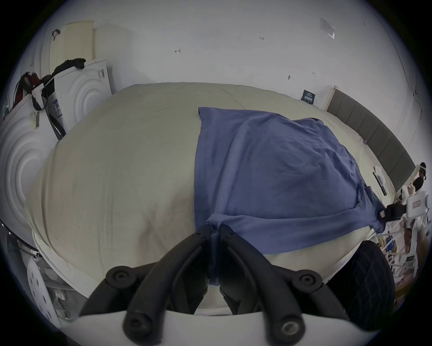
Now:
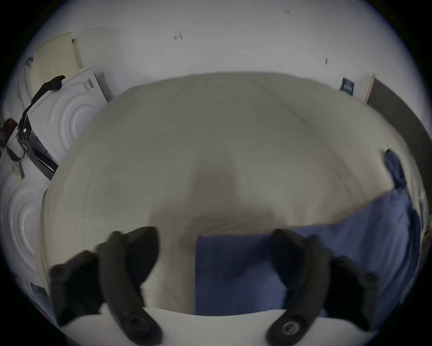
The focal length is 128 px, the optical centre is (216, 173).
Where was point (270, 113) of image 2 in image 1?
[225, 103]
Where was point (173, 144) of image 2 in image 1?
[177, 108]
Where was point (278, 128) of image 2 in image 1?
[226, 107]
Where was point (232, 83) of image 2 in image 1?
[209, 89]
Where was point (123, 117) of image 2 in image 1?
[139, 99]
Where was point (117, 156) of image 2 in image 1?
[145, 112]
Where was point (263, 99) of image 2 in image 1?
[224, 97]
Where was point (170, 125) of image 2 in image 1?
[174, 103]
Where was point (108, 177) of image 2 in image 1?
[140, 118]
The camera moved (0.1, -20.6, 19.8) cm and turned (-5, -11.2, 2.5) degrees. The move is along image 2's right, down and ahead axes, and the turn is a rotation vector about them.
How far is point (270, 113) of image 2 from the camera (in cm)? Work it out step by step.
In image 1: (225, 103)
Lens distortion: too large to triangulate
Depth ≈ 22.3 cm
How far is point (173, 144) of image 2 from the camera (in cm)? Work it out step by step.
In image 1: (177, 108)
Lens distortion: too large to triangulate
Depth ≈ 18.9 cm
